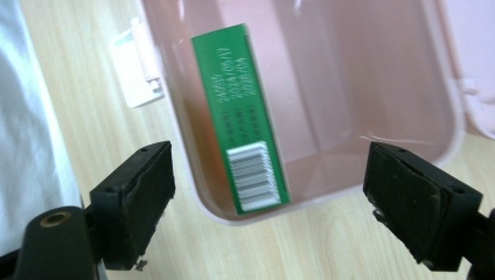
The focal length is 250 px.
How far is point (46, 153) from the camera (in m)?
0.304
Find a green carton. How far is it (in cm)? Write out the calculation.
Location: (242, 111)
Edges: (218, 30), (264, 210)
Span in the image = sqrt((264 - 218)^2 + (210 - 30)^2) = 186 px
True span: about 9.2 cm
Depth = focal length * true span / span in the image = 250 * 9.2 / 186 = 12.4 cm
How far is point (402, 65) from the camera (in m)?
0.180
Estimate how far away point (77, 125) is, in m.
0.268
